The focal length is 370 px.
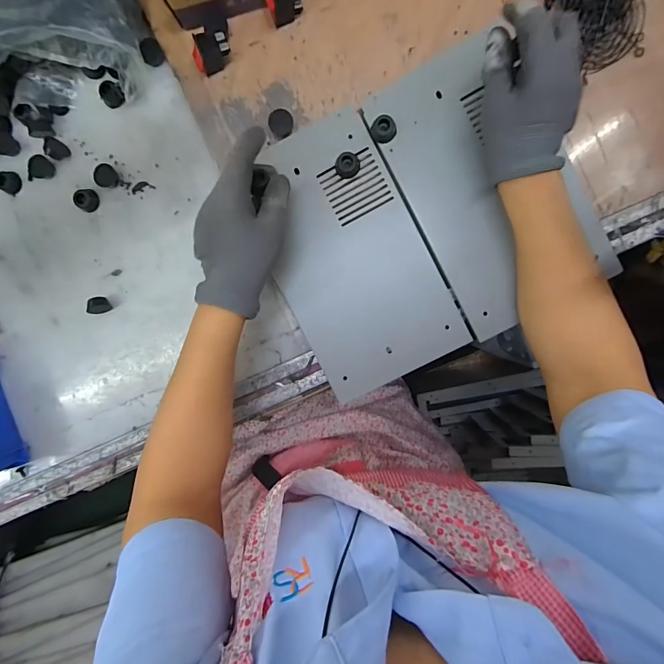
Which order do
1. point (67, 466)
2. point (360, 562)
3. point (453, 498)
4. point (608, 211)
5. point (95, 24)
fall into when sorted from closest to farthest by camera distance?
point (360, 562) → point (453, 498) → point (95, 24) → point (608, 211) → point (67, 466)

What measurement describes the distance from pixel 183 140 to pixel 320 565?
420mm

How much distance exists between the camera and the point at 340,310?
0.396 meters

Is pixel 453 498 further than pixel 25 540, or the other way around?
pixel 25 540

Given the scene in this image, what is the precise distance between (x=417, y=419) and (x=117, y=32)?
54.4 centimetres

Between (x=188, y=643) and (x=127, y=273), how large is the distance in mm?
359

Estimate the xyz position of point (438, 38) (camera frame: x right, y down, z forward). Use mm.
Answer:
(107, -297, 377)

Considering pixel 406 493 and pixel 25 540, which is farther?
pixel 25 540

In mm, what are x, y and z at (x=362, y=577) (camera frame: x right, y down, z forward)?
(18, 144, 219)

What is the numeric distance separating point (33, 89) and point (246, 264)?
0.318 metres

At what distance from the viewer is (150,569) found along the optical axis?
10.11 inches

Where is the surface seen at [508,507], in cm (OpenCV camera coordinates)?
(12.7, 12.7, 27.0)

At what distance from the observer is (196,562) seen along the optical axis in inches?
10.36

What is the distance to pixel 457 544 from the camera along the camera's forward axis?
225 millimetres

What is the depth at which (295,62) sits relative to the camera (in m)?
0.389

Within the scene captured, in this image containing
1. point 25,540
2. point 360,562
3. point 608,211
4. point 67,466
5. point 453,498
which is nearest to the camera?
point 360,562

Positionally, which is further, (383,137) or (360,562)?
(383,137)

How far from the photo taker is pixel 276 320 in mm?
415

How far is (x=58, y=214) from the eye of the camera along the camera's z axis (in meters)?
0.424

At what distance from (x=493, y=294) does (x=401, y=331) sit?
10.0 centimetres

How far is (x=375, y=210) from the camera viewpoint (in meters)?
0.381

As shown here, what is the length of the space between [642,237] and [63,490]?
2.299 feet

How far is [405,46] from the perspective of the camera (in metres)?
0.380
